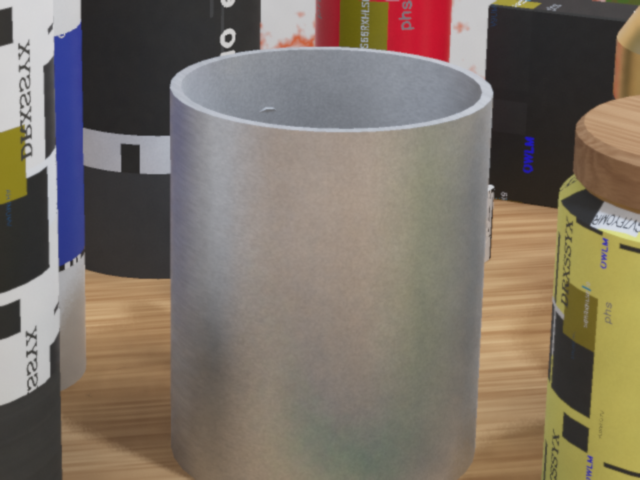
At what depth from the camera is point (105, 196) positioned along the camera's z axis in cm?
76.2

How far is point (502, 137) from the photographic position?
85.4 cm

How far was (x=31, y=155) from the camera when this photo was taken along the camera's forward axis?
0.551 meters

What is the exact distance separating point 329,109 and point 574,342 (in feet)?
0.454

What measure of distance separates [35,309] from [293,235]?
7.2 centimetres

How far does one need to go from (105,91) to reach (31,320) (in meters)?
0.198

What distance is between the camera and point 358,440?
590 mm

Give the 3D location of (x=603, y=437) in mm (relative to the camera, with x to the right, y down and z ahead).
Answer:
(72, 50, 541)

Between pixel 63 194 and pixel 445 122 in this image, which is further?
pixel 63 194

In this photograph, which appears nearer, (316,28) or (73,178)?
(73,178)

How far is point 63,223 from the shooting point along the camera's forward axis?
655 mm

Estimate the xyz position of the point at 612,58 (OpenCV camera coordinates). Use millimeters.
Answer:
(114, -71, 826)

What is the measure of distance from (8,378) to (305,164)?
0.097 metres

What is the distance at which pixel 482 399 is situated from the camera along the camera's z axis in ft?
2.205

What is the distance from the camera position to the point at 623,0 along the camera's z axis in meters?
2.706

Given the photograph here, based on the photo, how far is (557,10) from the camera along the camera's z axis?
0.831m

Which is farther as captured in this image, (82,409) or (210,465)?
(82,409)
